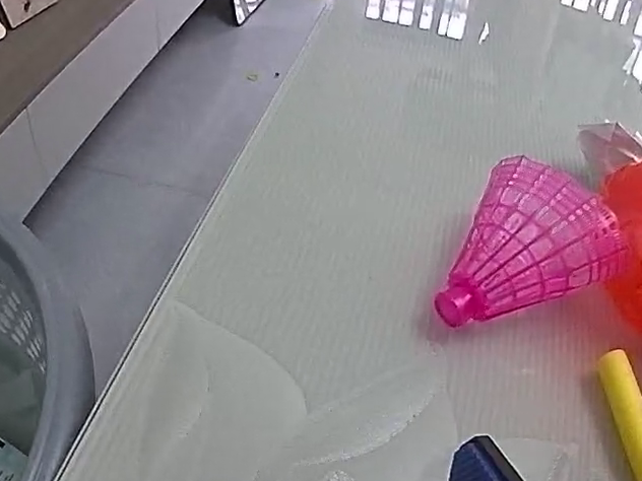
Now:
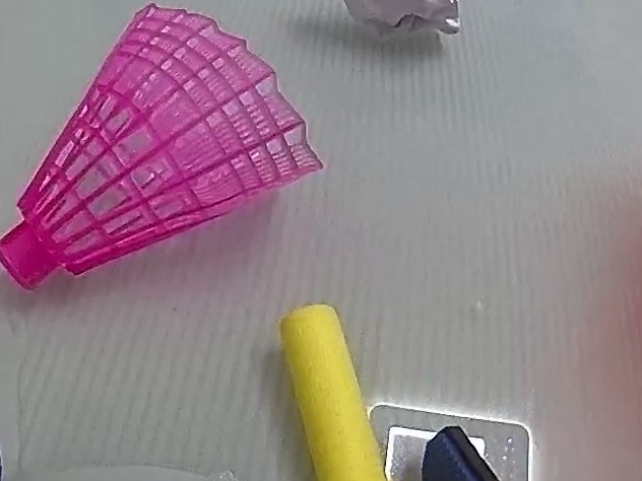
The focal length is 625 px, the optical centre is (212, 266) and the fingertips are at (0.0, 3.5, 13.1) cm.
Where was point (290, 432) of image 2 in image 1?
[602, 422]
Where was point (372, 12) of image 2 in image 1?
[608, 169]
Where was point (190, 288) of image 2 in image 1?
[537, 333]
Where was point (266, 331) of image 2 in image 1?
[584, 363]
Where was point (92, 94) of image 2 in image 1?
[495, 208]
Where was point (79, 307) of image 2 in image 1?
[476, 339]
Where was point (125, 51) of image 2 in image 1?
[515, 185]
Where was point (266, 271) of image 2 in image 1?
[576, 329]
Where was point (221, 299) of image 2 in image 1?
[556, 341]
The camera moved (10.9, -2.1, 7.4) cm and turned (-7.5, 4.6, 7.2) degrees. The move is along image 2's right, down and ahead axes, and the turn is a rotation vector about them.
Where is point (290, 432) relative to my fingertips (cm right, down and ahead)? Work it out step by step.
Same point in image 1: (602, 422)
Lens distortion: too large to triangulate
Depth by eye ~ 12.4 cm
Right of the camera = (x - centre x) * depth / focal length = (290 - 212) * 12.4 / 625 = 1.5 cm
Down from the camera = (y - centre y) * depth / focal length = (432 - 266) * 12.4 / 625 = 3.3 cm
Offset = (right, down, depth) - fingertips = (1.5, 3.3, 12.4) - (0.0, 3.5, 13.1) = (1.5, -0.2, -0.7) cm
Would closing now pinch that exact spot? yes
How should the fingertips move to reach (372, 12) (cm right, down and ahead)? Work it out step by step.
Same point in image 1: (608, 169)
Lens distortion: too large to triangulate
Depth by eye ~ 18.3 cm
Right of the camera ~ 5.1 cm
Down from the camera ~ -8.1 cm
Offset = (right, down, depth) - fingertips = (5.1, -8.1, 18.3) - (0.0, 3.5, 13.1) = (5.1, -11.6, 5.2) cm
Would closing now pinch that exact spot? no
